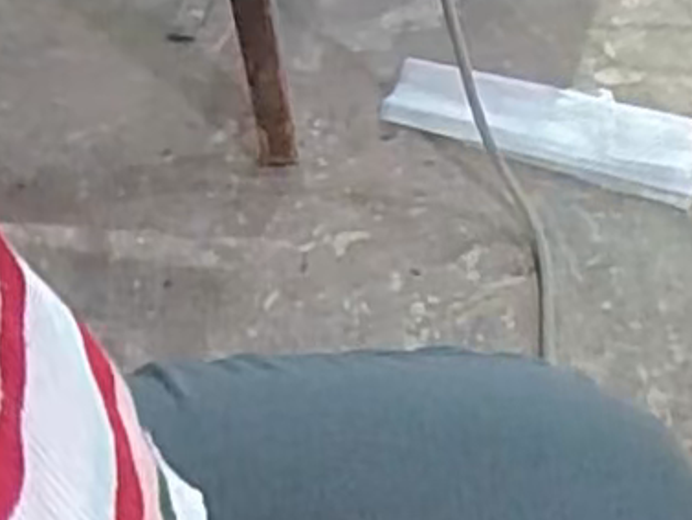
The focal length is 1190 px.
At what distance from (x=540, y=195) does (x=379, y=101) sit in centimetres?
15.5

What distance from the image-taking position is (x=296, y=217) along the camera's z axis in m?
0.86

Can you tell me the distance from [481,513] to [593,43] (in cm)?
67.2

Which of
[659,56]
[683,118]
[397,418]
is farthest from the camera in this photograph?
[659,56]

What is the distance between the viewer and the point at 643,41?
95.1 cm

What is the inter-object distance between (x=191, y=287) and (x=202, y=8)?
26.7 centimetres

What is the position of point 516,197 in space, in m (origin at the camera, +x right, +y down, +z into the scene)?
(0.124, -0.046, 0.856)

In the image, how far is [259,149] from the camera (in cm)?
88.6

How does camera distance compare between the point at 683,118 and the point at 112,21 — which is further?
the point at 112,21

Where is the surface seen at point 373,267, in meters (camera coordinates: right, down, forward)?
(0.020, 0.005, 0.836)

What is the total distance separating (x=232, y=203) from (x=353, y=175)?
0.297 ft

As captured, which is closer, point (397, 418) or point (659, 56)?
point (397, 418)

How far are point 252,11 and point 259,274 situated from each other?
0.18 metres

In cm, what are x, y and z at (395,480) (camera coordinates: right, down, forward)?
(1.5, 6.5, 36.0)

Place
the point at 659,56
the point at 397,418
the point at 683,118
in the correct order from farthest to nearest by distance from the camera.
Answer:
the point at 659,56, the point at 683,118, the point at 397,418

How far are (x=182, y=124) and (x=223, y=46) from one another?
0.09m

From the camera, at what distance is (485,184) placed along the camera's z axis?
861 mm

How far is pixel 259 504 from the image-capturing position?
36.4 cm

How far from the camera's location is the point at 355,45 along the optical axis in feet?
3.15

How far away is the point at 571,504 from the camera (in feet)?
1.14

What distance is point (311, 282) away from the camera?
0.83 m

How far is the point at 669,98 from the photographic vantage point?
89.7 cm

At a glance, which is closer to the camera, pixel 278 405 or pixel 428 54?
pixel 278 405
